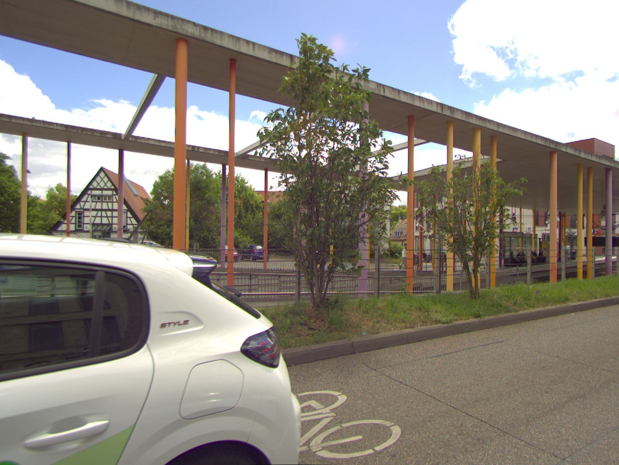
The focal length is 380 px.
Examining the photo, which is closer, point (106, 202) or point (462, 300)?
point (462, 300)

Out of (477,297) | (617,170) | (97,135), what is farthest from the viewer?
(617,170)

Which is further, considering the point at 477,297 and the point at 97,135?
the point at 97,135

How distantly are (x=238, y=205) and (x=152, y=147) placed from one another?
36.4 meters

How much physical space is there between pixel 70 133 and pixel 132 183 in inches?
2047

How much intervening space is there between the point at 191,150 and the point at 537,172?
68.2 feet

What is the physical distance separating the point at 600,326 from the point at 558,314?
0.93 meters

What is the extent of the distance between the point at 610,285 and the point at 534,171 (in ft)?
50.4

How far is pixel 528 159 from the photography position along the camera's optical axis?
2079 centimetres

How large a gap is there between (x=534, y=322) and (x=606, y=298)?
4052 millimetres

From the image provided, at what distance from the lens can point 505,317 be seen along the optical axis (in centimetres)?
687

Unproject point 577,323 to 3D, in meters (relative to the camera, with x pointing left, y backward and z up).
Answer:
(-4.76, -7.00, -1.55)

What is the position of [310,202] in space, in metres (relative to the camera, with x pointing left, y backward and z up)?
(-0.01, -5.63, 0.43)

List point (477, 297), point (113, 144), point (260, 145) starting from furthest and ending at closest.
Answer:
point (113, 144), point (477, 297), point (260, 145)

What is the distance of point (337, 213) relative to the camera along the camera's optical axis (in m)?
5.68

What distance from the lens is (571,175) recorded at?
25.0m

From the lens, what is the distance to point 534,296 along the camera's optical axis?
8142mm

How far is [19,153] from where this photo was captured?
1714cm

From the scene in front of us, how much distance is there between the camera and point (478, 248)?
8.61m

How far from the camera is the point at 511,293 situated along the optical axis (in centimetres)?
837

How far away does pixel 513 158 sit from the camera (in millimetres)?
20871

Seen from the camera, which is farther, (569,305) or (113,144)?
(113,144)

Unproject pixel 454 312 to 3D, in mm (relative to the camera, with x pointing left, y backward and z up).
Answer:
(-2500, -6712, -1331)
